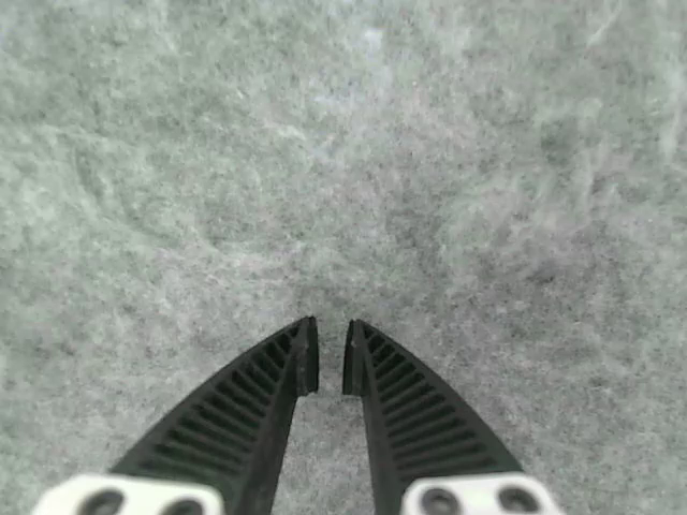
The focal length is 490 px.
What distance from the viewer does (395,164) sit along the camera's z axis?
0.431ft

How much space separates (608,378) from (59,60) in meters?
0.170

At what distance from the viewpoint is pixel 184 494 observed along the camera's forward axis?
2.78 inches

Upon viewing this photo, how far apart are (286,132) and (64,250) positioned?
0.063 meters

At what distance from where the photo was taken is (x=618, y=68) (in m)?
0.135

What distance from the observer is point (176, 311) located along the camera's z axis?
12.7 centimetres

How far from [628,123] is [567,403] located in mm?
81

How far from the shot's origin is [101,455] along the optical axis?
0.417ft

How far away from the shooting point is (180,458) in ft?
0.274

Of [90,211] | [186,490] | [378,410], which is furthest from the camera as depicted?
[90,211]

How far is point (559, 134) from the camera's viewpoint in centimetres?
13.5

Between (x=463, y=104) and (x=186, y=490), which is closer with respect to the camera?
(x=186, y=490)

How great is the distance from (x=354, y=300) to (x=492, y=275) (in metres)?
0.039

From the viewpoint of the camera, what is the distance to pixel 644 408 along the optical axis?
14.2 centimetres

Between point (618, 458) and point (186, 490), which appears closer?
point (186, 490)

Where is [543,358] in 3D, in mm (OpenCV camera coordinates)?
(58, 31, 138)

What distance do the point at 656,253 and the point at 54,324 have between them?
6.49 inches

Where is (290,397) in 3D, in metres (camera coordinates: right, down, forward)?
(-0.010, 0.032, 0.106)

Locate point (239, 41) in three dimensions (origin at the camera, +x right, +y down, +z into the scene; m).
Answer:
(-0.025, -0.054, 0.126)

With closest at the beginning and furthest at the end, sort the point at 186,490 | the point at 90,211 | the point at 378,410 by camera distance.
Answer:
1. the point at 186,490
2. the point at 378,410
3. the point at 90,211

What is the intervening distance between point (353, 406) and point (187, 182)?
74mm

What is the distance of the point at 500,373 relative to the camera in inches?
5.41
